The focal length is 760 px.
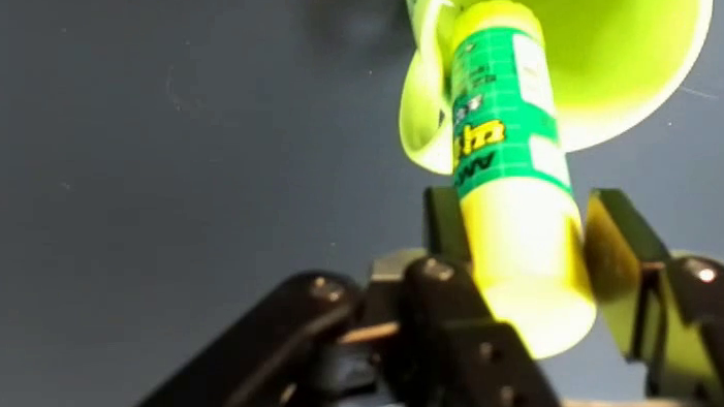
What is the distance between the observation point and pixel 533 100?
18.8 centimetres

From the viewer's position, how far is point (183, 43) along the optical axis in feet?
1.053

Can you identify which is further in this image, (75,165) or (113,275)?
(113,275)

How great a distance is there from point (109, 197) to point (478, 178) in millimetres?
251

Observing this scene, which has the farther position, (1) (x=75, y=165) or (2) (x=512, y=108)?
(1) (x=75, y=165)

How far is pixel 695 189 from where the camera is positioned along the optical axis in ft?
1.278

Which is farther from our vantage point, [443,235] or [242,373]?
[443,235]

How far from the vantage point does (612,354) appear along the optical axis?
47.7 cm

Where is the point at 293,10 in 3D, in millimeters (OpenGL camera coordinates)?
(-28, 80, -313)

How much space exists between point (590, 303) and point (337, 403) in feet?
0.204

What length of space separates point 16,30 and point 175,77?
2.58 inches

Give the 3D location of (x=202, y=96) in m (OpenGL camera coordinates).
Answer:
(-0.071, 0.048, -0.338)

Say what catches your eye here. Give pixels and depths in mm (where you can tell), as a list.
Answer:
- handle [414, 121]
- glue stick [503, 99]: 186 mm

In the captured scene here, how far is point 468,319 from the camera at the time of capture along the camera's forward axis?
0.353ft

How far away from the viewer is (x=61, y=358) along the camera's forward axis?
44.7 cm

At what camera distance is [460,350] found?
0.098 metres

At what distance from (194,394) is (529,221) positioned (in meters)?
0.085

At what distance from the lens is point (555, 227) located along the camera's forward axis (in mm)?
159
